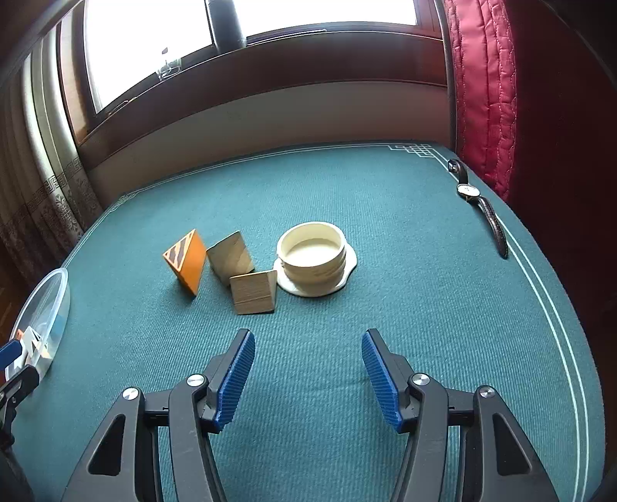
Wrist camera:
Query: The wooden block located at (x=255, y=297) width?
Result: About 32 mm.
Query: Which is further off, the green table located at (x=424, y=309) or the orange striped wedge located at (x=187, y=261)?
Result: It would be the orange striped wedge.
